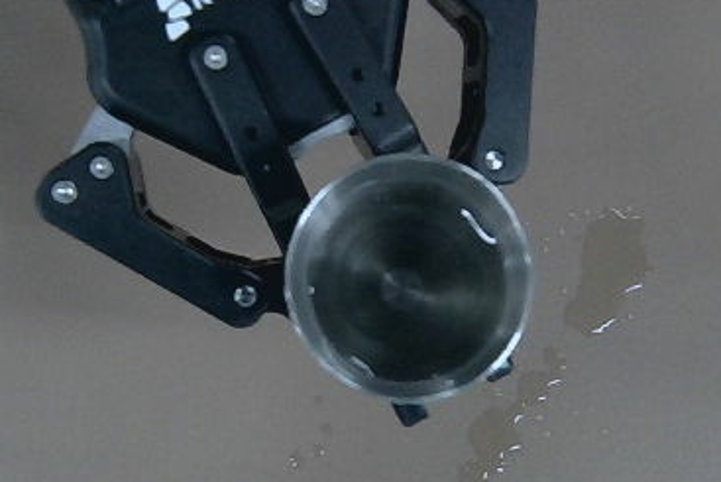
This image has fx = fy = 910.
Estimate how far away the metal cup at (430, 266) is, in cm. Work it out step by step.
Physical span ≈ 4.7 cm
Edge pixels: (302, 335), (517, 221)
Apparent span = √((517 - 302)² + (335 - 221)²) = 243 px
Distance = focal length · physical span / apparent span = 910 · 4.7 / 243 = 17.6 cm
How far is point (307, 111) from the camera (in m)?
0.197
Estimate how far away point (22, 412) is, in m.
0.426
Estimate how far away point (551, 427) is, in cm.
42.2
